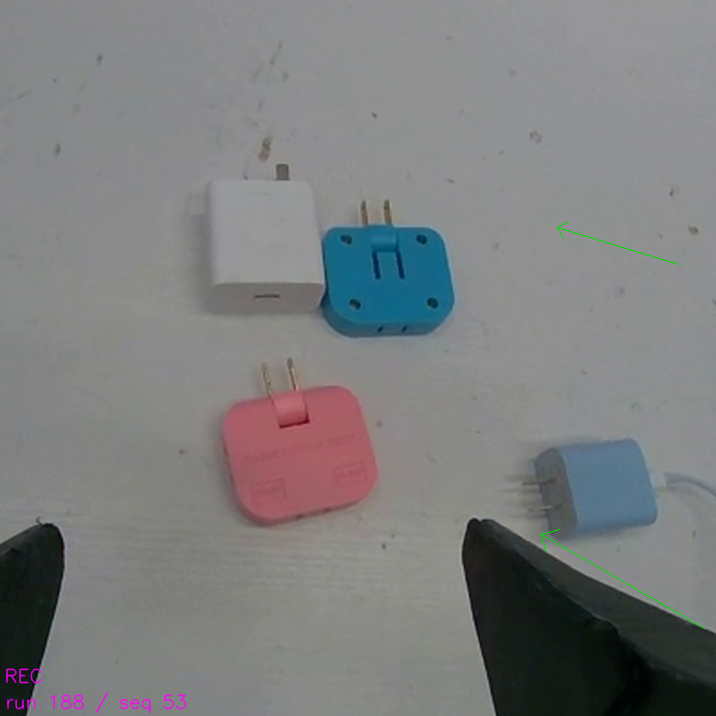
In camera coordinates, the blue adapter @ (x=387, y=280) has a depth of 34.8 cm.
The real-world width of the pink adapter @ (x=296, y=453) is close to 6.6 cm.
